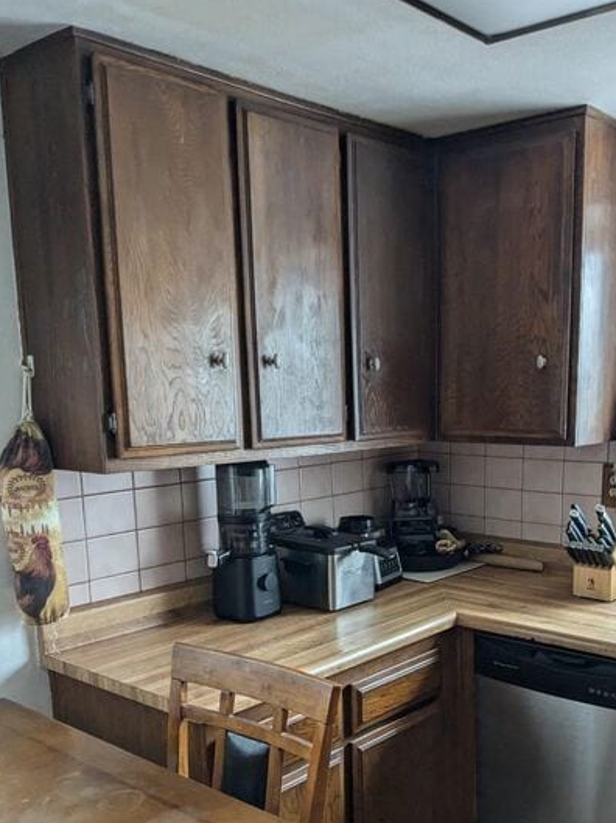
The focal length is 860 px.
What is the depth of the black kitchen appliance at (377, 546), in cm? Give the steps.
Edges: (352, 514), (396, 582)
Real size ≈ 25.0 cm
Size in pixels = √((396 - 352)² + (582 - 514)²) = 81 px
Distance from the camera = focal length × real size / size in pixels = 860 × 25.0 / 81 = 265.4 cm
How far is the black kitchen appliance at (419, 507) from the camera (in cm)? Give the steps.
Edges: (402, 460), (435, 571)
Real size ≈ 39.4 cm
Size in pixels = √((435 - 402)² + (571 - 460)²) = 116 px
Distance from the camera = focal length × real size / size in pixels = 860 × 39.4 / 116 = 292.1 cm
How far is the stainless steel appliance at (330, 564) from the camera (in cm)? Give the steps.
Edges: (277, 564), (375, 564)
Real size ≈ 27.5 cm
Size in pixels = 375 - 277 = 98 px
Distance from the camera = focal length × real size / size in pixels = 860 × 27.5 / 98 = 241.3 cm
